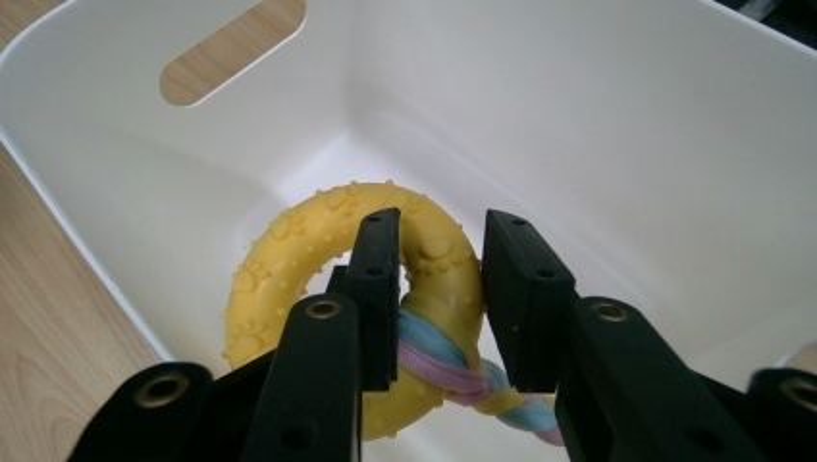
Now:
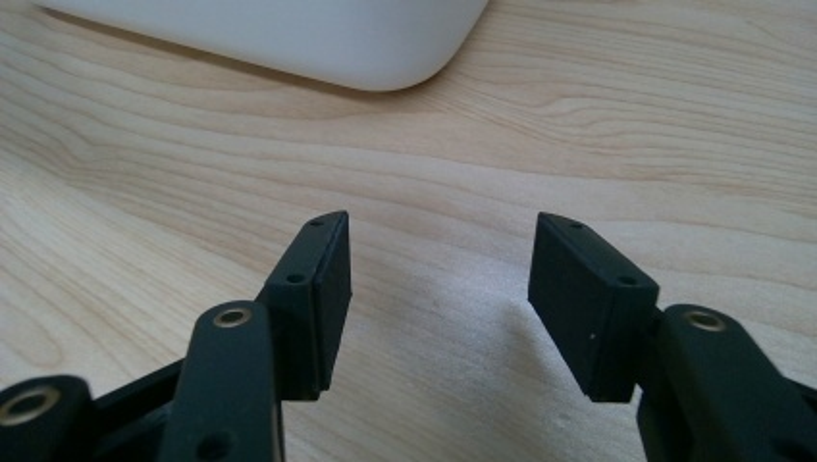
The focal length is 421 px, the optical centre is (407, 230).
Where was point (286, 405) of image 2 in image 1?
on the gripper
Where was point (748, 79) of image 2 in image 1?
out of view
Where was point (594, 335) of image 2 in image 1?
on the gripper
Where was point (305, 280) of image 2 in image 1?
on the gripper
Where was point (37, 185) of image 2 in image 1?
out of view
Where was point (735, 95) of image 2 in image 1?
out of view
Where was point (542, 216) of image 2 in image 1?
on the gripper
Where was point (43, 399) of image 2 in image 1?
on the gripper
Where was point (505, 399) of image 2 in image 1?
out of view
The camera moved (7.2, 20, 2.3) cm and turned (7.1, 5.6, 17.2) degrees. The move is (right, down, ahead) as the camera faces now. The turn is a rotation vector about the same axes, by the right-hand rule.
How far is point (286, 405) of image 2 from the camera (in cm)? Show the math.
Same point in image 1: it moves with the camera, so can't triangulate
Estimated depth ≈ 11.0 cm
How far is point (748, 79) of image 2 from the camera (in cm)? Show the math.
Same point in image 1: out of view, so can't triangulate
Estimated depth ≈ 15.7 cm
